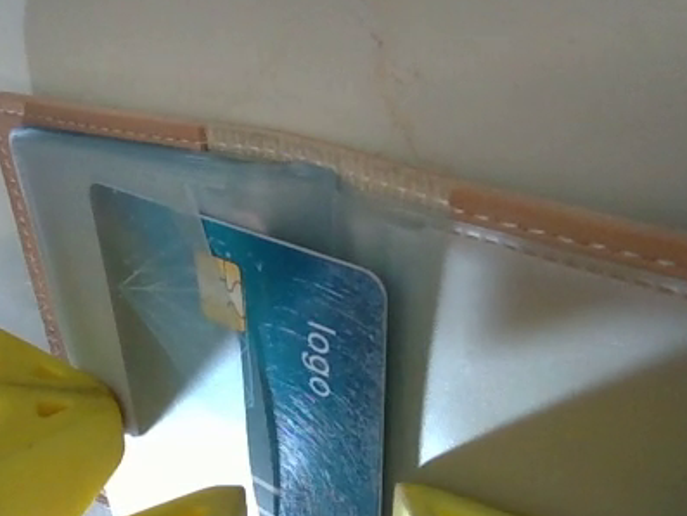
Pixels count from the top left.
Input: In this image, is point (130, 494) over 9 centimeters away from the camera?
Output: Yes
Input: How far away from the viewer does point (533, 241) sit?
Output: 7 centimeters
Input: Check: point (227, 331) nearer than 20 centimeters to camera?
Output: Yes
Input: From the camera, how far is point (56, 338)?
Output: 14 centimeters
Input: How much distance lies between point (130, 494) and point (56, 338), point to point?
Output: 4 centimeters
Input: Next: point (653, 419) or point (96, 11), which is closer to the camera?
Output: Point (653, 419)
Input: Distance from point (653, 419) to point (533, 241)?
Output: 2 centimeters
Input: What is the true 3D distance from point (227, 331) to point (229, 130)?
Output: 3 centimeters
